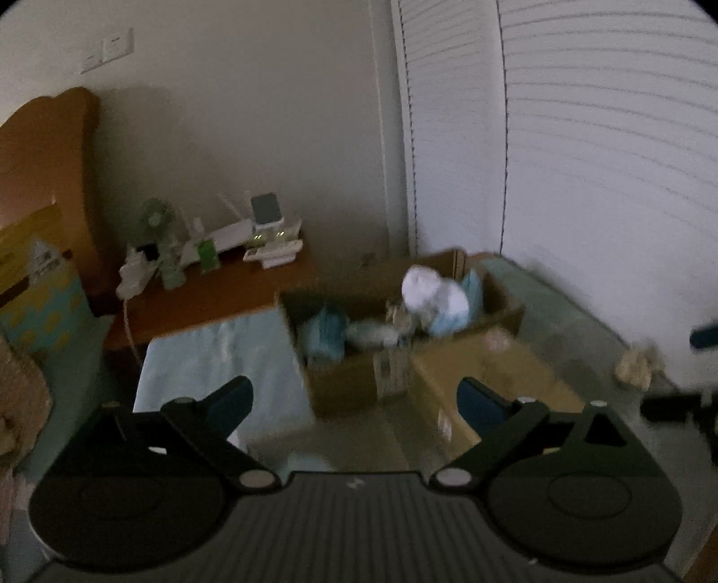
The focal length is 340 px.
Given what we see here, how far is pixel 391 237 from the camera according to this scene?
105.0cm

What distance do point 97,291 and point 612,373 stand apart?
963mm

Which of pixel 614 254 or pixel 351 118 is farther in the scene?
pixel 351 118

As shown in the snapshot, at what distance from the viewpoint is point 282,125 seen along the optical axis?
2.610 feet

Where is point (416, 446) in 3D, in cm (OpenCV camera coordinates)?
(4.9, 12.0, 25.4)

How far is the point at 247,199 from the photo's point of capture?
2.817ft

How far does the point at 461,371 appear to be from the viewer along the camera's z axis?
0.790ft

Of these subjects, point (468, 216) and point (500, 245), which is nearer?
point (500, 245)

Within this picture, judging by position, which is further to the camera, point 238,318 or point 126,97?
point 126,97

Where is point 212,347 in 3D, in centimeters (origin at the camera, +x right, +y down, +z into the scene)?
(-18.2, 5.9, 39.1)

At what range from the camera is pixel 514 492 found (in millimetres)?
51

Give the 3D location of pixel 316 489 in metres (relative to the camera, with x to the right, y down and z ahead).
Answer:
(-0.008, 0.036, 0.057)

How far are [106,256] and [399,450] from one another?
0.800 m

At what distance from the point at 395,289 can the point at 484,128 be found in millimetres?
383

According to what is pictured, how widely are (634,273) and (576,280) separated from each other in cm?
10.2

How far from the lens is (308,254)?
0.740m

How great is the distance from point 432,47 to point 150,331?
2.761 ft

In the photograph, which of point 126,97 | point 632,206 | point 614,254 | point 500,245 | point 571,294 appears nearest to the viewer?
point 632,206

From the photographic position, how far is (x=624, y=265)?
0.306 metres

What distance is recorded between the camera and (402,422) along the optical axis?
0.913 feet

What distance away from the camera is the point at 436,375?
243 millimetres

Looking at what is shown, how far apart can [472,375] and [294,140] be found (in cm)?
80.8

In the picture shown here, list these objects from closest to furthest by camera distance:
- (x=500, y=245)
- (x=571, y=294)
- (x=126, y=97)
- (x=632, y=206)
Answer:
(x=632, y=206) → (x=571, y=294) → (x=500, y=245) → (x=126, y=97)
